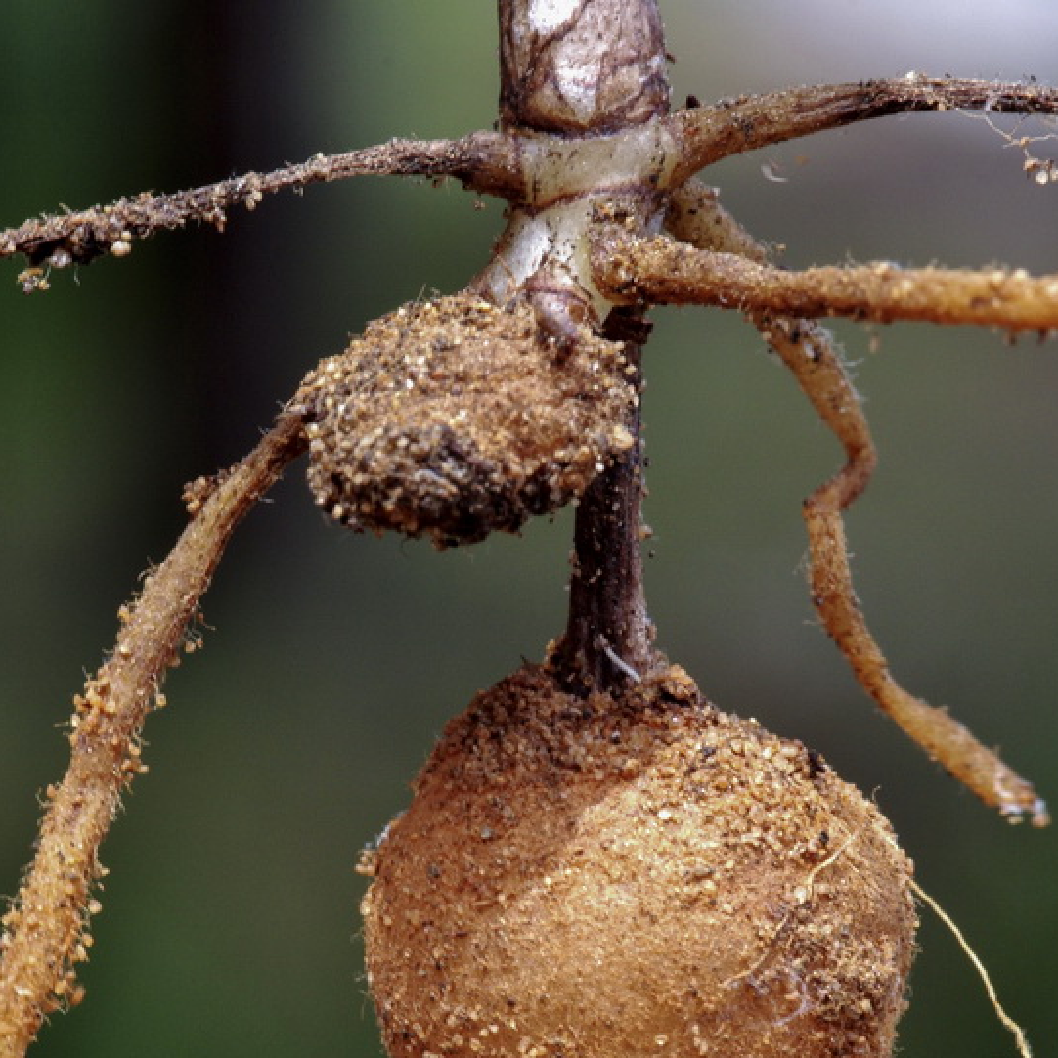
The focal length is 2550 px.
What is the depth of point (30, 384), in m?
0.137
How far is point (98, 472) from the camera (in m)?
0.139
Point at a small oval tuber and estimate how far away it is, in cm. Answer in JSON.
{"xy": [462, 419], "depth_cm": 9.3}
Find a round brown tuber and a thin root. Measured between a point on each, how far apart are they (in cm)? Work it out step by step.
Round brown tuber: pixel (634, 963), depth: about 9.9 cm
Thin root: pixel (828, 527), depth: about 10.6 cm
Gap in the image plane: about 1.9 cm
Depth gap = 10.6 - 9.9 = 0.7 cm
Distance = sqrt(gap in the image plane^2 + depth gap^2) = sqrt(1.9^2 + 0.7^2) = 2.0 cm
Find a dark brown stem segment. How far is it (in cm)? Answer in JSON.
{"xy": [611, 566], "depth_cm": 10.7}
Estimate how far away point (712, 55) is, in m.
0.136
